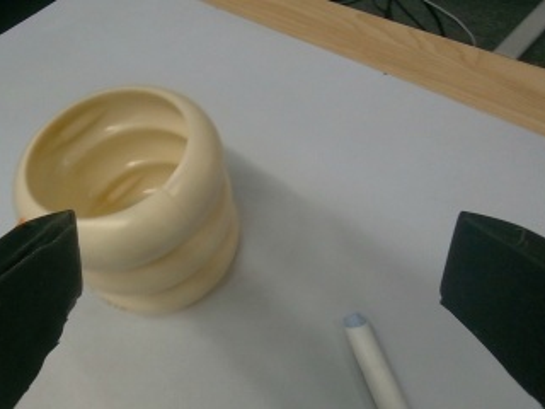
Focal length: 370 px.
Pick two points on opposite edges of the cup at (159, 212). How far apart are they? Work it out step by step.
True size ≈ 12.5 cm
Edges: (62, 112), (222, 277)
Size in pixels = √((222 - 62)² + (277 - 112)²) = 230 px
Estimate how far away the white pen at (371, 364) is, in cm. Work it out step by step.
True size ≈ 1.4 cm
Edges: (361, 369), (386, 357)
Size in pixels = √((386 - 361)² + (369 - 357)²) = 28 px
Depth = focal length × true size / size in pixels = 370 × 1.4 / 28 = 18.5 cm
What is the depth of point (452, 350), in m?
0.191
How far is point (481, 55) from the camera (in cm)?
33.2
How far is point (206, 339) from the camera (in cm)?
21.3
